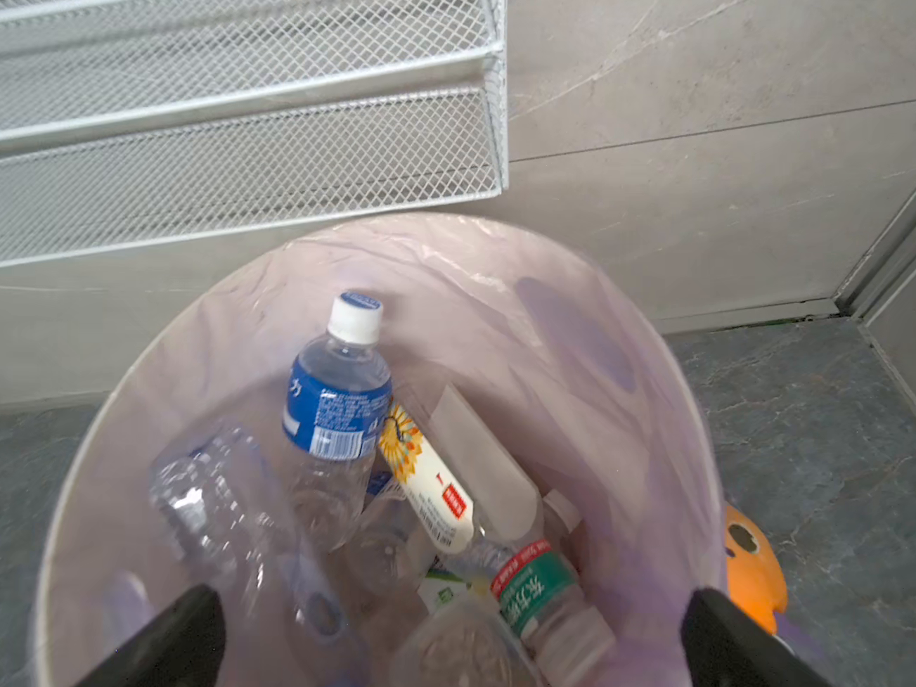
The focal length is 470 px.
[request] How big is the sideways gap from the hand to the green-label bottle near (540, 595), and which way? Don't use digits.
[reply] Right: two inches.
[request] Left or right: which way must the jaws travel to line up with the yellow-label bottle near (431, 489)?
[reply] Left.
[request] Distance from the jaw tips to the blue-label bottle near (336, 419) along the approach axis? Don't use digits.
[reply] Seven inches.
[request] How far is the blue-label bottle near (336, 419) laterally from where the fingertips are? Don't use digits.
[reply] Left: three inches.
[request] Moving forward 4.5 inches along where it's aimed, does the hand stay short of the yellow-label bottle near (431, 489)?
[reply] Yes.
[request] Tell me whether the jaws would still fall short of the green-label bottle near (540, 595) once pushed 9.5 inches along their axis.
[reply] No.
